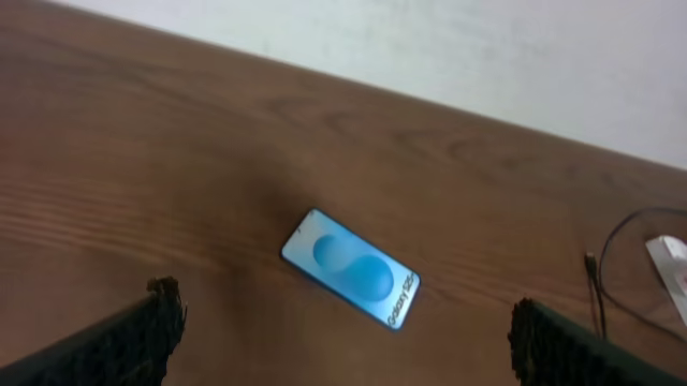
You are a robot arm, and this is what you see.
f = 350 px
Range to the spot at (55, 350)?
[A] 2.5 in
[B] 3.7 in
[A]
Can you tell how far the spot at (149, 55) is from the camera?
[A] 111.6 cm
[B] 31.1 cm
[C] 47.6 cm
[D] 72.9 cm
[C]
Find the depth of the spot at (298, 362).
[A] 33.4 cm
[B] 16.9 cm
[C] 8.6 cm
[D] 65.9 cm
[A]
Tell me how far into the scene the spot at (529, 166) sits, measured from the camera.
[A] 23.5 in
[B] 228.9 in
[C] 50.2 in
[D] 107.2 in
[A]
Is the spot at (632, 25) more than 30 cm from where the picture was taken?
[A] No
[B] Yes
[B]
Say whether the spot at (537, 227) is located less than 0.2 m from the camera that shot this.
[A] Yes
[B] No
[B]
